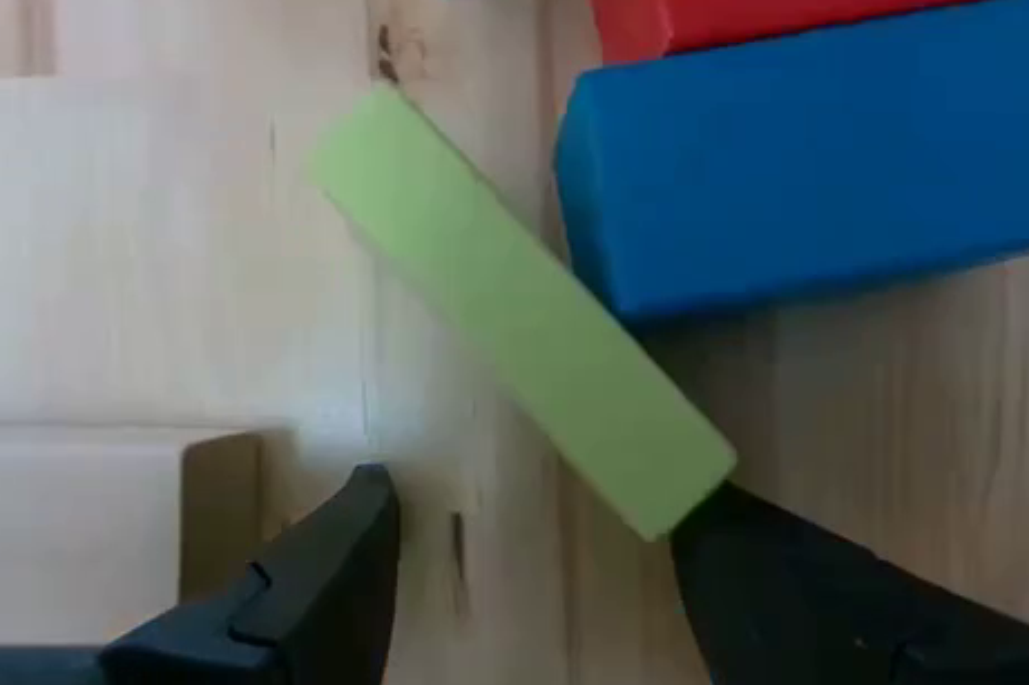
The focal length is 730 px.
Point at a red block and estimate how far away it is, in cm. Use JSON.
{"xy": [666, 12], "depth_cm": 7.7}
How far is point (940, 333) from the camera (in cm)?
10.5
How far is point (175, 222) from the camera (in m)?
0.105
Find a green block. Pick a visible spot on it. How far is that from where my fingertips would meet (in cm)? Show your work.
Where the fingertips would meet: pixel (533, 506), depth ~ 11.0 cm
Green block: pixel (572, 364), depth ~ 7.8 cm
Ahead = object depth - fingertip depth = 7.8 - 11.0 = -3.2 cm
Right of the fingertips ~ 0.1 cm
Down from the fingertips ~ -2.1 cm
Total distance = sqrt(ahead**2 + right**2 + down**2) = sqrt((-3.2)**2 + 0.1**2 + (-2.1)**2) = 3.8 cm
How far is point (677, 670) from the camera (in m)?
0.105
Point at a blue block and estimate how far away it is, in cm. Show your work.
Pixel: (833, 159)
Opposite edges: (818, 30), (864, 284)
Span in the image = sqrt((864 - 818)**2 + (284 - 30)**2) = 258 px
True span ~ 2.8 cm
Depth = focal length * true span / span in the image = 730 * 2.8 / 258 = 7.9 cm
